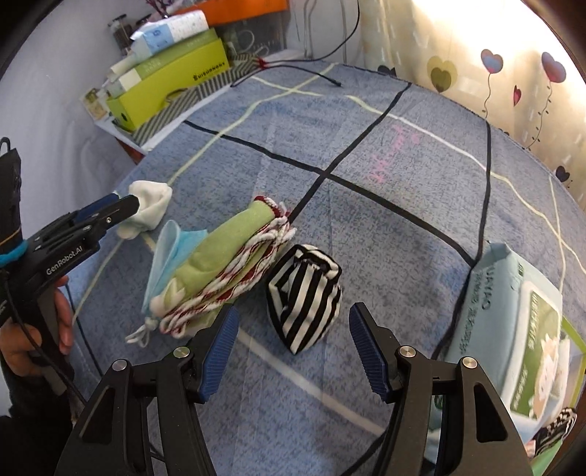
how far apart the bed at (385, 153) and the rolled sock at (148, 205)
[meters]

0.252 m

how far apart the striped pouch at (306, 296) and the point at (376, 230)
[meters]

0.086 m

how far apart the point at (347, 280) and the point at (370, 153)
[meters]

0.141 m

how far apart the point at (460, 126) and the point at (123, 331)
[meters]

0.508 m

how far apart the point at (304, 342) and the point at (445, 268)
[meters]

0.127 m

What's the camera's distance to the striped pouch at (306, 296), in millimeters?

140 mm

